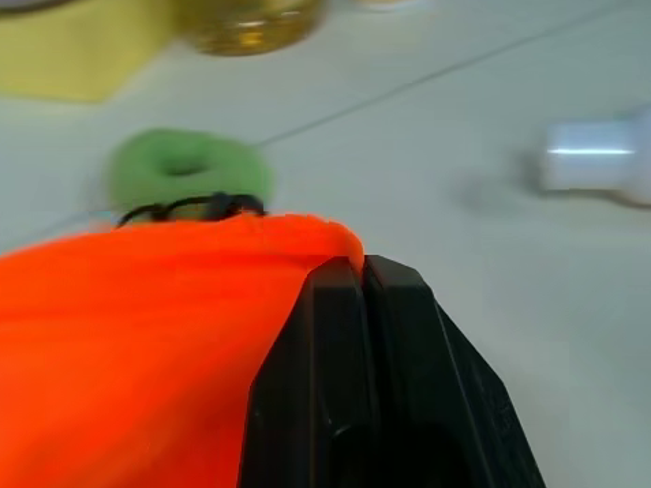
How much deeper does the point at <37, 74> sit in the image than the point at <335, 262>?
Answer:
21.6 centimetres
Could you figure out which of the point at <393, 337> and the point at <82, 192> is farther away?
Answer:
the point at <82, 192>
When you look at this photo, can you tell me which of the two, the point at <288, 149> or the point at <275, 22>, is positioned farther away from the camera that took it?
Answer:
the point at <275, 22>
Could you tell me how far apart the point at <288, 149> and the point at <82, 192> really are?
Answer:
9.8 centimetres
